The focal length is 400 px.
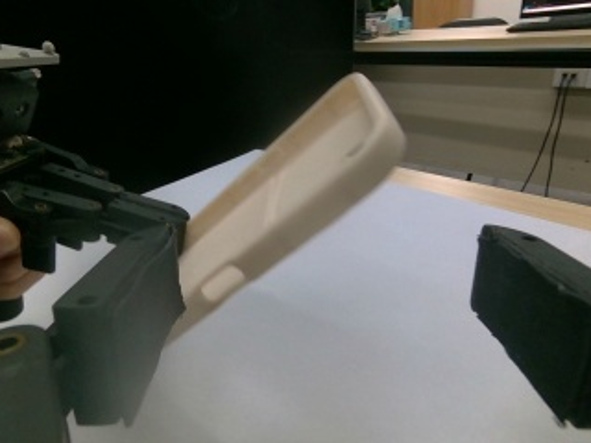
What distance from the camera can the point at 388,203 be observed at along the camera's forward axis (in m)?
0.481

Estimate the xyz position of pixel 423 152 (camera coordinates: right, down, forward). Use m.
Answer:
(0.530, -0.287, 1.667)

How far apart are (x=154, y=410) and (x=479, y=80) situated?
1.494 meters

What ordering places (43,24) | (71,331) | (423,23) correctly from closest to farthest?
(71,331) → (43,24) → (423,23)

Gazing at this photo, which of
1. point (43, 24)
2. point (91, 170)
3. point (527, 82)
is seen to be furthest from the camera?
point (527, 82)

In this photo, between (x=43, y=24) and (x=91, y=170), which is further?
(x=43, y=24)

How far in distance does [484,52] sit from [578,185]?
639mm

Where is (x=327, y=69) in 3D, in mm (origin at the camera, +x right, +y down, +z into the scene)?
(117, -554, 1459)

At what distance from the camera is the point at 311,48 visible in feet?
4.750

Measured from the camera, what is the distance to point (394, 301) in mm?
330

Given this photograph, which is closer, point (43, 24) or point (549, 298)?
point (549, 298)

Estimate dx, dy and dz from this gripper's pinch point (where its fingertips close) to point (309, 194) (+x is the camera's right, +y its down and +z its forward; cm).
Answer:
(-0.3, -1.4, 0.1)

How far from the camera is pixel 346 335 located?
0.989ft

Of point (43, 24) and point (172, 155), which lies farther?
point (172, 155)

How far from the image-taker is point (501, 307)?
0.093 m

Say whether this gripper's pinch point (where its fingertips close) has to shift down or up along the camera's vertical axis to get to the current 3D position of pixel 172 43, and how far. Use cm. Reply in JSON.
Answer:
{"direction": "up", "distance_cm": 54.1}

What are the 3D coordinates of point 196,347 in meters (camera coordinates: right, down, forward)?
(-0.076, 0.097, 0.305)

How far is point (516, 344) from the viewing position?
0.088m

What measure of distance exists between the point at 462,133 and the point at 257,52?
82.0 centimetres

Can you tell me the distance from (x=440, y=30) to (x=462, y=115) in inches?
23.67

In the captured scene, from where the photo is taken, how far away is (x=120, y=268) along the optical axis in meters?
0.076

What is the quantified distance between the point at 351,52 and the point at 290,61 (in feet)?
0.785

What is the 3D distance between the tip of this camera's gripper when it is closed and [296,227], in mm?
10

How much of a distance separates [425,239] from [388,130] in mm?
319

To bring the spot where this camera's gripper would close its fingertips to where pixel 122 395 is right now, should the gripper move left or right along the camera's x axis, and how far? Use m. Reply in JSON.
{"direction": "left", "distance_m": 0.037}

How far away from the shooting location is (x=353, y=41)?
1.359 meters

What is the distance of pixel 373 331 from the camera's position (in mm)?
301
